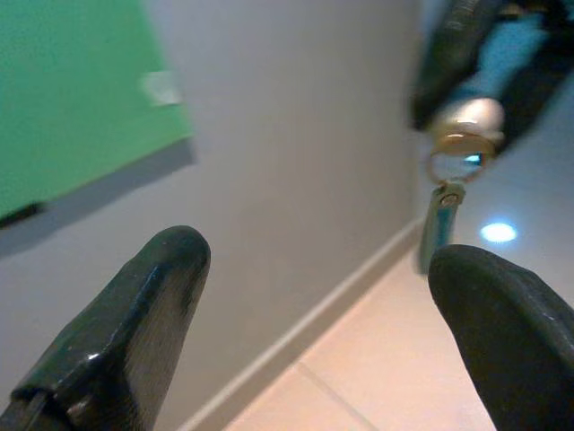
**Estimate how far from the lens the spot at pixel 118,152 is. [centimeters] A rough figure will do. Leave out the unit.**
49

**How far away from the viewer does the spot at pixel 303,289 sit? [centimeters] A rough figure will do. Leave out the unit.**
90

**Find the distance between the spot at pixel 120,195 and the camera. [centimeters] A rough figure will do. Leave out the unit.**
52

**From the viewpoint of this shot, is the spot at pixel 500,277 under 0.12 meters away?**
Yes

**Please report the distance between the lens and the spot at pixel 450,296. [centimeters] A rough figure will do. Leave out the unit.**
9

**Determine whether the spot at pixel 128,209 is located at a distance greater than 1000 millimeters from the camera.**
No

